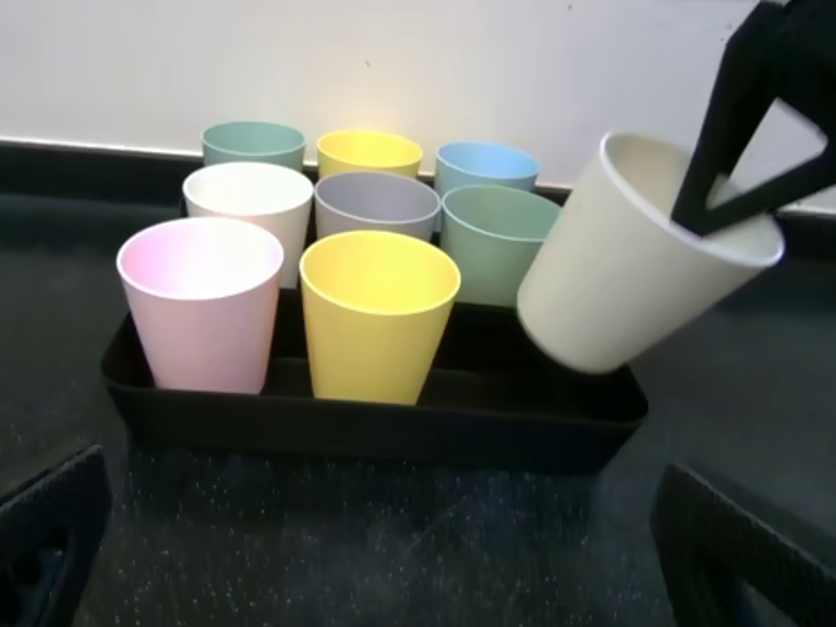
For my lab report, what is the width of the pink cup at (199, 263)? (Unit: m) 0.064 meters
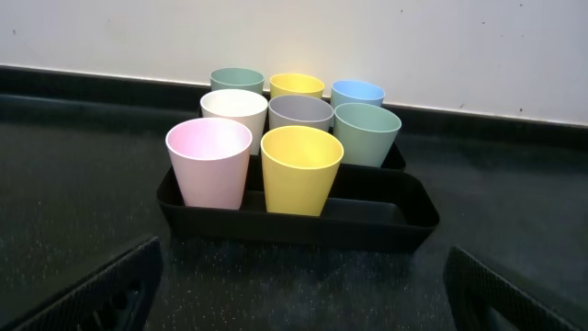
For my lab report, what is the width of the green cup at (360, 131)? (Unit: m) 0.066 meters
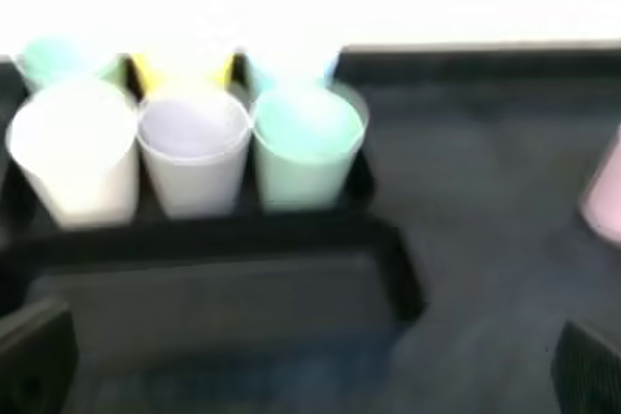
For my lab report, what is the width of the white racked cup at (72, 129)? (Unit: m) 0.072 meters
